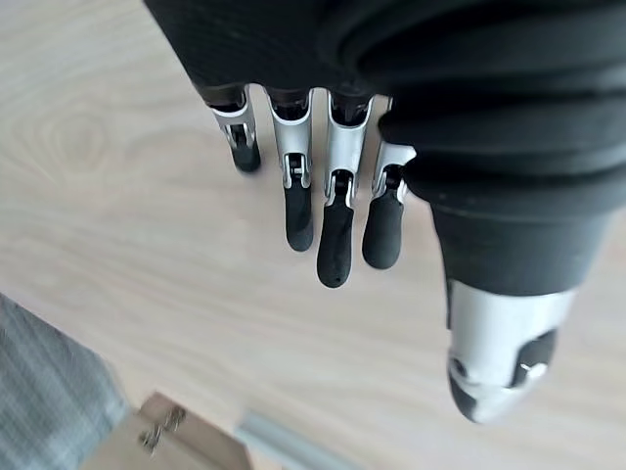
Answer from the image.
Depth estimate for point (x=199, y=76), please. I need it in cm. about 8.8 centimetres
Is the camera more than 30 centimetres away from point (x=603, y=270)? no
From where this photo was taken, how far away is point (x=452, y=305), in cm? about 7.5 centimetres
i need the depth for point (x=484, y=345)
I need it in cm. about 7.2 centimetres
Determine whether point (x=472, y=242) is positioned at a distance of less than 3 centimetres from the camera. no
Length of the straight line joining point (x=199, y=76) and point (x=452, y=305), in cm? about 9.2 centimetres
